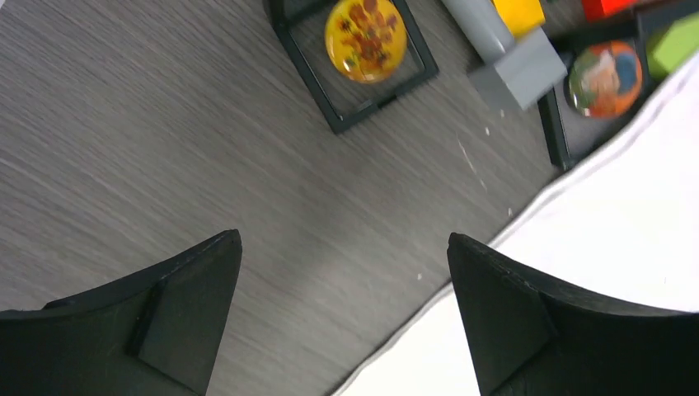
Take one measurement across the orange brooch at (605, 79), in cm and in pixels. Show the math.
True span ≈ 4.5 cm
Opposite edges: (567, 83), (642, 76)
Span in the image = √((642 − 567)² + (83 − 76)²) = 75 px
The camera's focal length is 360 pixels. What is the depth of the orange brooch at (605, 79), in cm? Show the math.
Distance = focal length × true span / span in the image = 360 × 4.5 / 75 = 21.6 cm
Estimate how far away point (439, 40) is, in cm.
20.6
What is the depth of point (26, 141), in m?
0.187
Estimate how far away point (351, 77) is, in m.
0.190
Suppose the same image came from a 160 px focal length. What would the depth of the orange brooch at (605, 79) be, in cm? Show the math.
Distance = focal length × true span / span in the image = 160 × 4.5 / 75 = 9.6 cm
